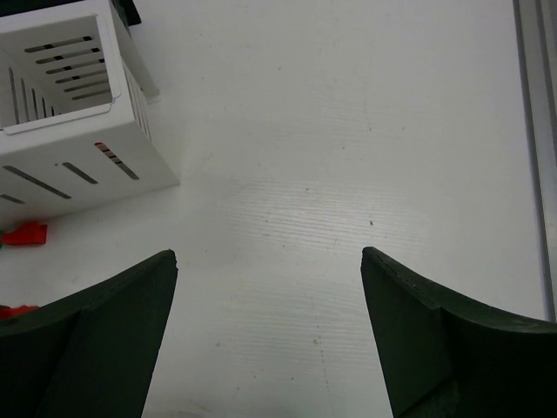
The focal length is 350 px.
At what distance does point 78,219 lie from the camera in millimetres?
338

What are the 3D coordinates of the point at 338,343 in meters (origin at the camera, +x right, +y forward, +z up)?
(0.054, 0.318, -0.122)

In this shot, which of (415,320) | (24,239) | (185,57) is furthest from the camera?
(185,57)

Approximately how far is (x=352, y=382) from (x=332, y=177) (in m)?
0.197

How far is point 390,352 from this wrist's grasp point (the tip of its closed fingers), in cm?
6.2

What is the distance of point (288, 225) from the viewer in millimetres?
344

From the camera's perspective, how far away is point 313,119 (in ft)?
1.233

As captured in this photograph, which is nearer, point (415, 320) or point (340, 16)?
point (415, 320)

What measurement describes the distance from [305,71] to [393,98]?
105 millimetres

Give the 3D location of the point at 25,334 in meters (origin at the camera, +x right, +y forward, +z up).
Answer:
(-0.047, 0.063, -0.023)

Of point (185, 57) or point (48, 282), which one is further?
point (185, 57)

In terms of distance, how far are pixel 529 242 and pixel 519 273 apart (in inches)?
1.42

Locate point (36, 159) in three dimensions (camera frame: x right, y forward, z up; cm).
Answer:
(-16.8, 23.4, 3.6)

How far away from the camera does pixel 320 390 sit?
307mm

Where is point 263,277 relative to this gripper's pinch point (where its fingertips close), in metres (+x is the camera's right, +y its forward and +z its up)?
(-0.011, 0.181, -0.044)

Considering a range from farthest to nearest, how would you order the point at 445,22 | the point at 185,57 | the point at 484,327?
the point at 445,22, the point at 185,57, the point at 484,327

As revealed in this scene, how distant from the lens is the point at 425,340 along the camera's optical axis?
0.083m

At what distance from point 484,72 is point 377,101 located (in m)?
0.139

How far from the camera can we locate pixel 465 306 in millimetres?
82

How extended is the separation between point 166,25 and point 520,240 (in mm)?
458

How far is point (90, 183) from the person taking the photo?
292mm

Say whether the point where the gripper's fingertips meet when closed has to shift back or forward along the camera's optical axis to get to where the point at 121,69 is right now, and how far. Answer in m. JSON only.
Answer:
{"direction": "forward", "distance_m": 0.086}

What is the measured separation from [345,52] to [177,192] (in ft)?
0.823

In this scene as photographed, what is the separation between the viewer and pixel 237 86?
38.3 cm

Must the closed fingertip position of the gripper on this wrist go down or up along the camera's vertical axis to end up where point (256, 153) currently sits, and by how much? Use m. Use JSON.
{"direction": "up", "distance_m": 0.080}

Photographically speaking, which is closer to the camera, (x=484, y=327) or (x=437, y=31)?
(x=484, y=327)

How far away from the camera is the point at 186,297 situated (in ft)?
1.059
